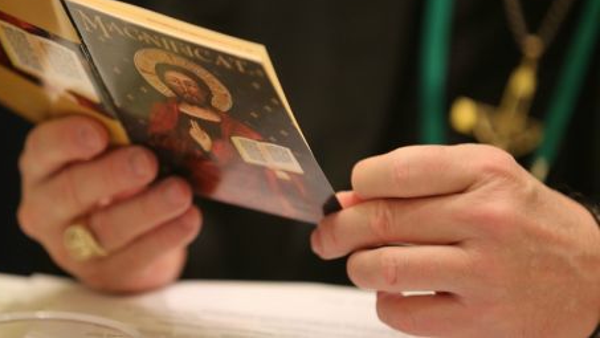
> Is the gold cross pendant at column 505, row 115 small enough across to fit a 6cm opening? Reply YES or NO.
YES.
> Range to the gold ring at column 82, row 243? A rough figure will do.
62cm, roughly.
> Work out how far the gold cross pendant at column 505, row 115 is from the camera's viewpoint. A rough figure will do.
About 78cm.
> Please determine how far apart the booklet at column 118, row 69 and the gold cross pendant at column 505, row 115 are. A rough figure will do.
roughly 31cm
